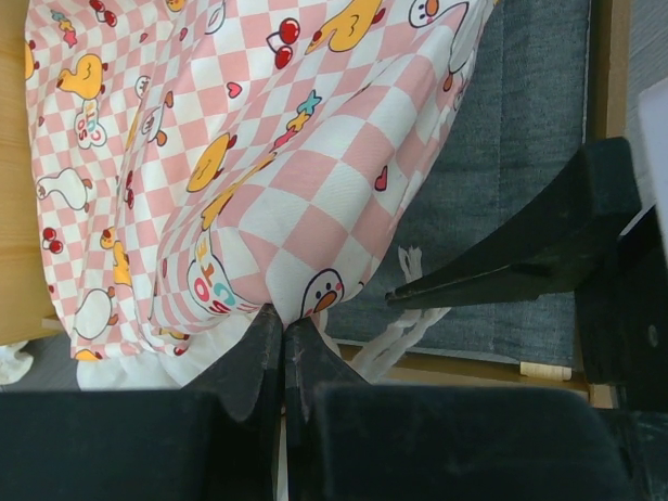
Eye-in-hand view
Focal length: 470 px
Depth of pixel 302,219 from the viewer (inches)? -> 5.2
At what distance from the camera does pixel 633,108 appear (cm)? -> 36.9
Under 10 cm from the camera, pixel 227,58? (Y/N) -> N.
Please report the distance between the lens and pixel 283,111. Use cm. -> 20.6
